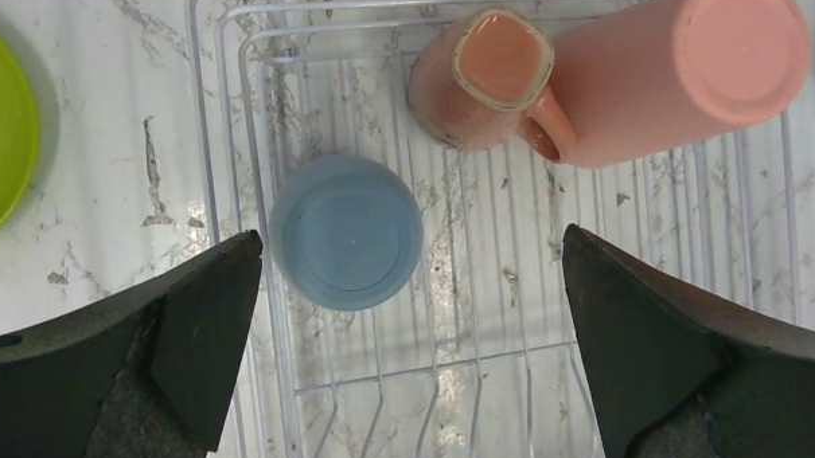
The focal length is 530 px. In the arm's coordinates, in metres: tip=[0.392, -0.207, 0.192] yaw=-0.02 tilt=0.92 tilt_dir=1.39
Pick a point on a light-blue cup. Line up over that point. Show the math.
Light-blue cup: at (344, 223)
Spot straight below the gripper: (384, 230)
Gap right in the image ≈ -0.015 m
Gap up in the image ≈ 0.003 m
Image right, in the arm's axes = (cos(yaw), sin(yaw)) = (cos(-0.02), sin(-0.02)) = (1.000, -0.020)
Image up, in the arm's axes = (-sin(yaw), cos(yaw)) = (0.020, 1.000)
Move = gap right × image right + gap up × image up = -0.015 × (1.000, -0.020) + 0.003 × (0.020, 1.000) = (-0.015, 0.003) m
Target = tip + move = (0.392, -0.207) + (-0.015, 0.003) = (0.377, -0.204) m
Distance to move = √((-0.015)² + 0.003²) = 0.015 m
Lined up already (within 0.02 m)? 0.015 < 0.02, so yes
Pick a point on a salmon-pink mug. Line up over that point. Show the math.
Salmon-pink mug: at (479, 82)
Spot straight below the gripper: (384, 230)
Gap right in the image ≈ 0.045 m
Gap up in the image ≈ 0.062 m
Image right, in the arm's axes = (cos(yaw), sin(yaw)) = (cos(-0.02), sin(-0.02)) = (1.000, -0.020)
Image up, in the arm's axes = (-sin(yaw), cos(yaw)) = (0.020, 1.000)
Move = gap right × image right + gap up × image up = 0.045 × (1.000, -0.020) + 0.062 × (0.020, 1.000) = (0.046, 0.061) m
Target = tip + move = (0.392, -0.207) + (0.046, 0.061) = (0.438, -0.146) m
Distance to move = √(0.046² + 0.061²) = 0.076 m
Lined up already (within 0.02 m)? 0.076 ≥ 0.02, so no
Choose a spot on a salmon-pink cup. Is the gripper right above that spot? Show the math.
Salmon-pink cup: at (691, 65)
Spot straight below the gripper: (384, 230)
Gap right in the image ≈ 0.113 m
Gap up in the image ≈ 0.061 m
Image right, in the arm's axes = (cos(yaw), sin(yaw)) = (cos(-0.02), sin(-0.02)) = (1.000, -0.020)
Image up, in the arm's axes = (-sin(yaw), cos(yaw)) = (0.020, 1.000)
Move = gap right × image right + gap up × image up = 0.113 × (1.000, -0.020) + 0.061 × (0.020, 1.000) = (0.114, 0.059) m
Target = tip + move = (0.392, -0.207) + (0.114, 0.059) = (0.506, -0.148) m
Distance to move = √(0.114² + 0.059²) = 0.128 m
Lined up (within 0.02 m)? 0.128 ≥ 0.02, so no
